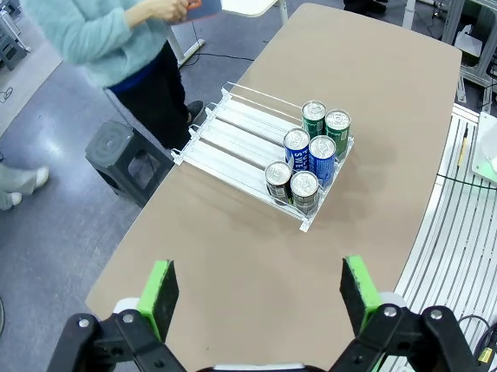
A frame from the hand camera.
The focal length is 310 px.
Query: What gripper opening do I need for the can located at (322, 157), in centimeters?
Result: around 4.9cm
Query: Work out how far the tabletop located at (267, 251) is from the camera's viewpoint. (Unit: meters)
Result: around 0.644m
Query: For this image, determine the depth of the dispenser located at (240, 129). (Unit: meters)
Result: around 0.796m
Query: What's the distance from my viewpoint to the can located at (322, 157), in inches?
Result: around 22.4in
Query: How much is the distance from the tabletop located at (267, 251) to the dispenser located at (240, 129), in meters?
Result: around 0.319m
